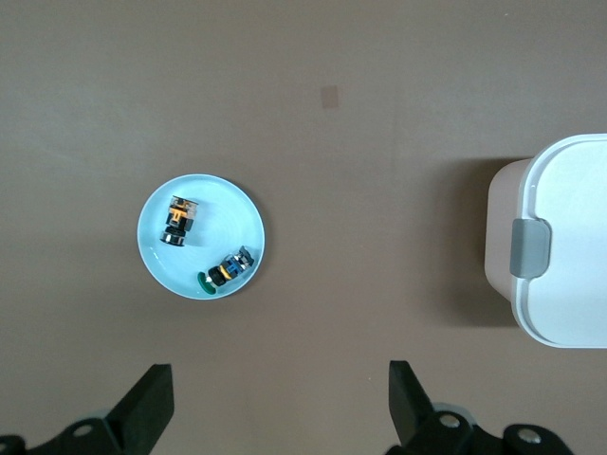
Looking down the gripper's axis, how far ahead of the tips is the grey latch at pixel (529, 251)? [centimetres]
22.2 cm
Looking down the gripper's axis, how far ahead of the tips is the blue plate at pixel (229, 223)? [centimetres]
38.4 cm
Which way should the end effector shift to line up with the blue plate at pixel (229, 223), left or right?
left
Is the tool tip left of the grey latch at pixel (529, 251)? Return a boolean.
true
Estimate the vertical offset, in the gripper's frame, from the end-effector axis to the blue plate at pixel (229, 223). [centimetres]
4.1 cm up
